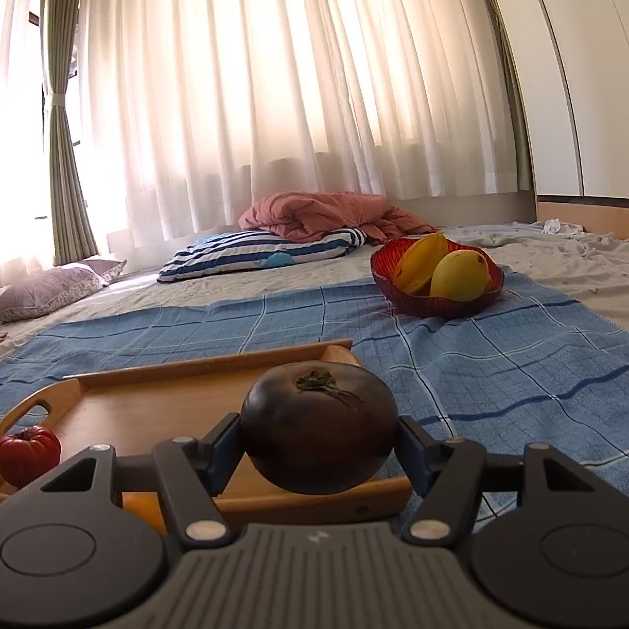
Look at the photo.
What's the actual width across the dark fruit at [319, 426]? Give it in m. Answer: 0.052 m
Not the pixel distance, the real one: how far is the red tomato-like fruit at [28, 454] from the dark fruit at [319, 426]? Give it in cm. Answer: 25.9 cm
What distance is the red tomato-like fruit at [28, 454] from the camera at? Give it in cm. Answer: 22.2 cm
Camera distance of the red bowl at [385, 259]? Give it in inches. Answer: 25.4 in
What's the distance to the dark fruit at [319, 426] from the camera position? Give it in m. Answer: 0.115 m
